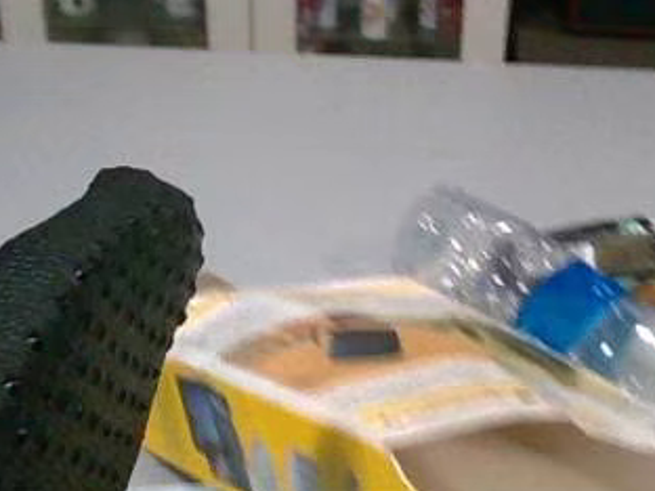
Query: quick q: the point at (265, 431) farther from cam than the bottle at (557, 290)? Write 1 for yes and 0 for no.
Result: 0
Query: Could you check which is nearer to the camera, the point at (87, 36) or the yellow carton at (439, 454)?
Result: the yellow carton at (439, 454)
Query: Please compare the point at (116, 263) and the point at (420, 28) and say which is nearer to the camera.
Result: the point at (116, 263)
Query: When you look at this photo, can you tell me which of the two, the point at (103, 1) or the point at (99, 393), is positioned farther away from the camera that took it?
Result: the point at (103, 1)
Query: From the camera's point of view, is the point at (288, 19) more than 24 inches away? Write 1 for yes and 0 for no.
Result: 1
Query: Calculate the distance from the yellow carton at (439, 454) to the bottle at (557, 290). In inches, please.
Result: about 5.1 inches
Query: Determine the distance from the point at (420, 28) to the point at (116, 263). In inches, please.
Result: about 43.9 inches
